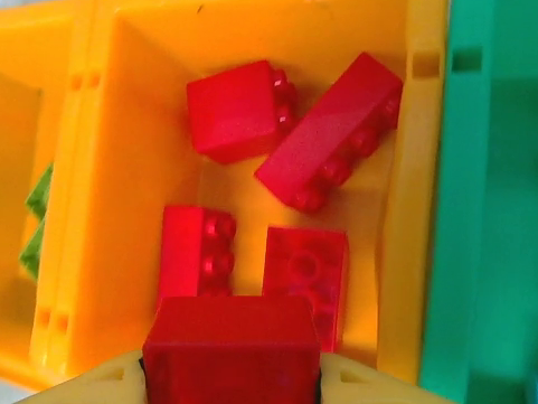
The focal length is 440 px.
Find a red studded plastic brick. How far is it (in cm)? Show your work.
Location: (230, 363)
Edges: (148, 386), (314, 386)
Size in pixels = 314 - 148 = 166 px
True size ~ 2.9 cm
Distance = focal length * true size / size in pixels = 440 * 2.9 / 166 = 7.7 cm
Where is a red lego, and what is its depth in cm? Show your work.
Location: (342, 128)
Edges: (280, 198), (393, 73)
Size in pixels = sqrt((393 - 280)**2 + (198 - 73)**2) = 169 px
True size ~ 6.2 cm
Distance = focal length * true size / size in pixels = 440 * 6.2 / 169 = 16.1 cm
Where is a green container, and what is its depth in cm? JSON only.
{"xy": [517, 101], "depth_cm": 17.0}
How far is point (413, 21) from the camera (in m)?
0.118
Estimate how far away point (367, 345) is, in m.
0.185
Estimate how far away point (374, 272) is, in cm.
18.7
